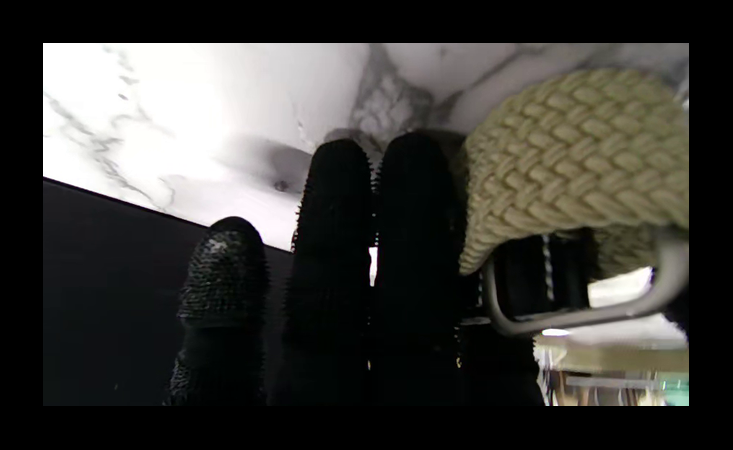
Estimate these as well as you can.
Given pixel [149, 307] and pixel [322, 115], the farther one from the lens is pixel [149, 307].
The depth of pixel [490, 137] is 8 centimetres.
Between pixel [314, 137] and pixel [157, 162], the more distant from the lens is pixel [157, 162].
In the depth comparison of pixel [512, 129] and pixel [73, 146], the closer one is pixel [512, 129].
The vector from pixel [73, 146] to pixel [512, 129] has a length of 13 centimetres.
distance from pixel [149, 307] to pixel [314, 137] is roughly 10 centimetres
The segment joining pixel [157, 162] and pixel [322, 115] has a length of 6 centimetres.
